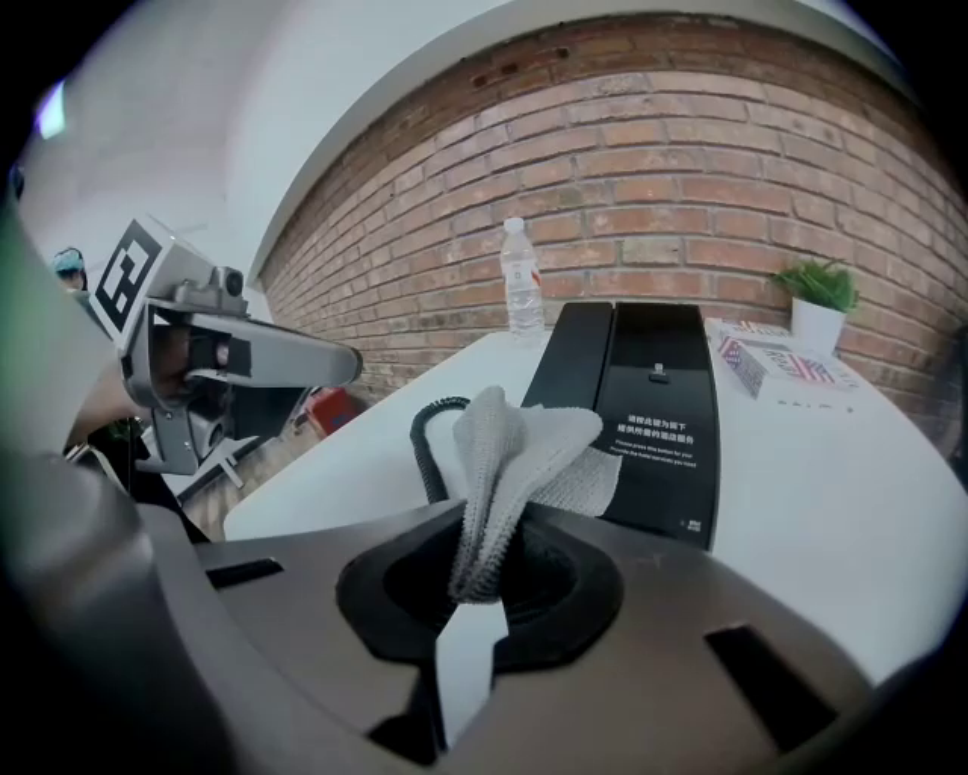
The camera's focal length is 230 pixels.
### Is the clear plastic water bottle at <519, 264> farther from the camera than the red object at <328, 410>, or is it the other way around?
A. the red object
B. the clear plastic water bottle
A.

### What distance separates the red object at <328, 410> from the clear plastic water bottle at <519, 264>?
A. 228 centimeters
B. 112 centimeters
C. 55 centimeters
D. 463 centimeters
B.

